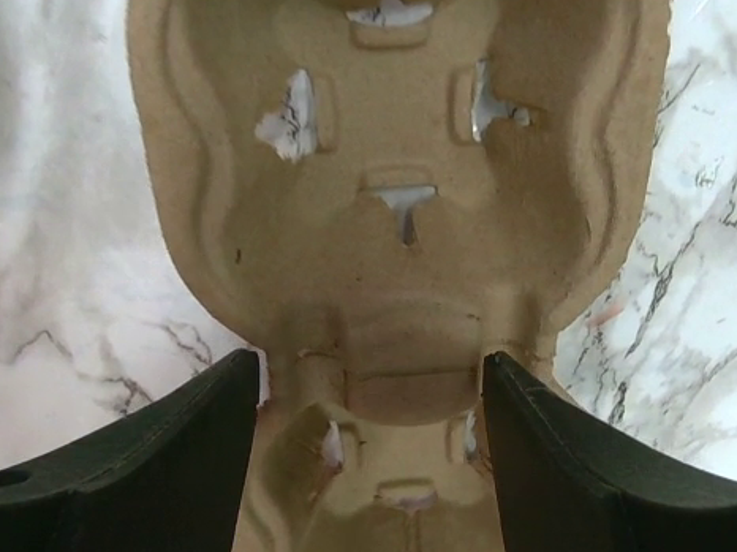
1. Which one is more in the foreground, the spot at (691, 421) or the spot at (445, 287)? Answer in a sentence.
I'd say the spot at (445, 287).
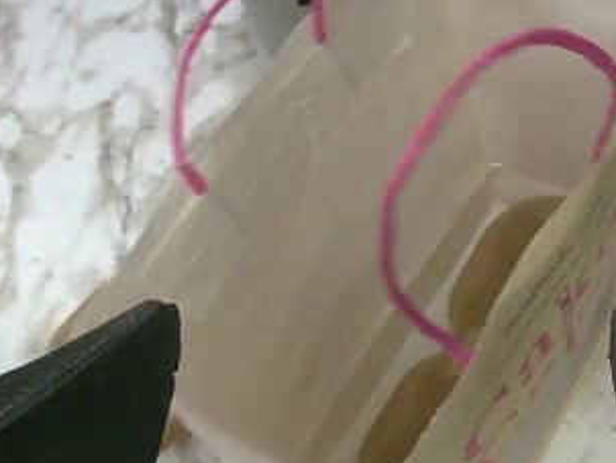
2. Which one is more in the foreground, the spot at (109, 204) or the spot at (290, 200)? Answer in a sentence.
I'd say the spot at (290, 200).
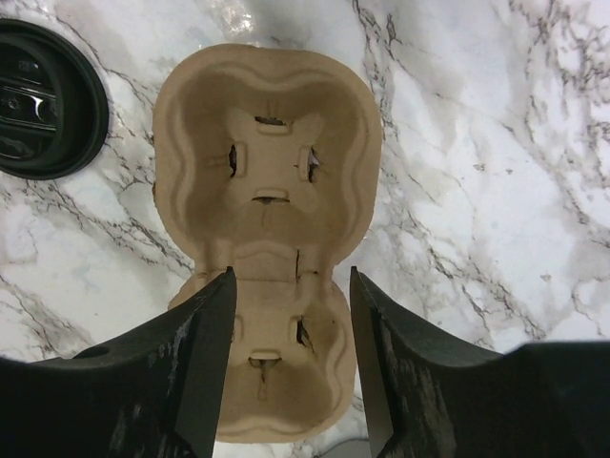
3. Which one is more in the foreground, the spot at (376, 131) or the spot at (326, 382)? Answer in a sentence.
I'd say the spot at (376, 131).
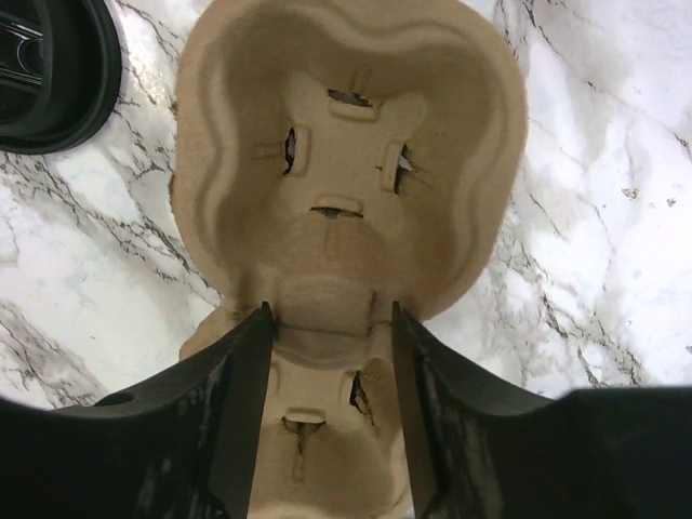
4. Which one is more in the foreground, the spot at (451, 402) or the spot at (574, 108)? Answer in a sentence.
I'd say the spot at (451, 402).
